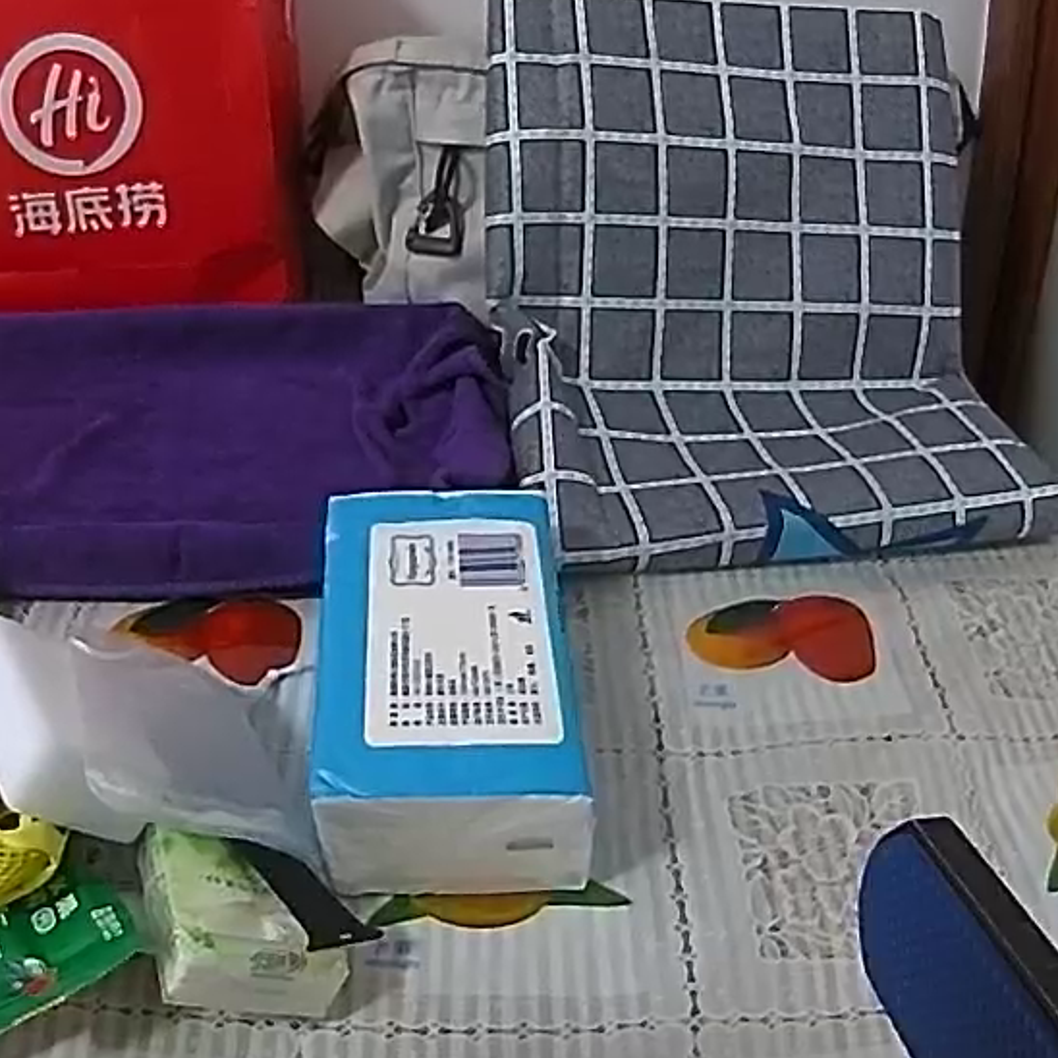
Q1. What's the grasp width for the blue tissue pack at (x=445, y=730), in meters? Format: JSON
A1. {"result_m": 0.087}

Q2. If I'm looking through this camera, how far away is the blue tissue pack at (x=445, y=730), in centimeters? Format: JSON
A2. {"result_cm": 37.5}

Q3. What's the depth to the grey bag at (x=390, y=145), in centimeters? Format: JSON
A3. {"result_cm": 66.2}

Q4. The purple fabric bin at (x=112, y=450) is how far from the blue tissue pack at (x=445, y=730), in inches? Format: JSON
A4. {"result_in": 11.9}

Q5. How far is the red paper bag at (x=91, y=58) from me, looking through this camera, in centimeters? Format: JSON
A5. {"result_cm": 61.7}

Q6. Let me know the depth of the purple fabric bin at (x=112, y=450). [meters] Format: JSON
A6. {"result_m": 0.615}

